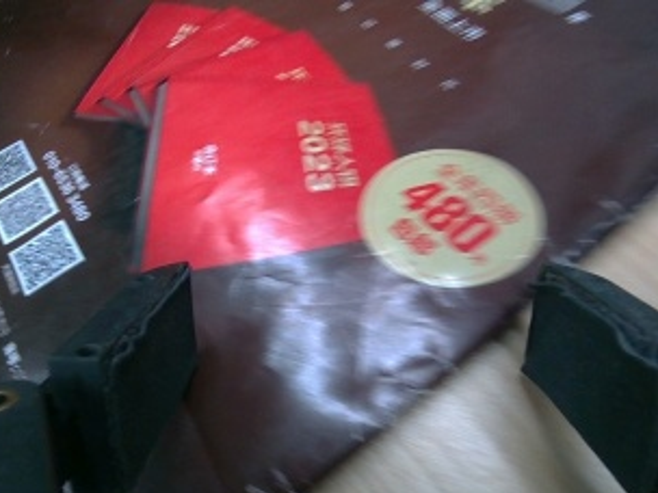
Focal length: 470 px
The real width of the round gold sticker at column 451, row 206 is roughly 4.4 cm.
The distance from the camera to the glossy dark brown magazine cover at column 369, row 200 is 12.0 cm.
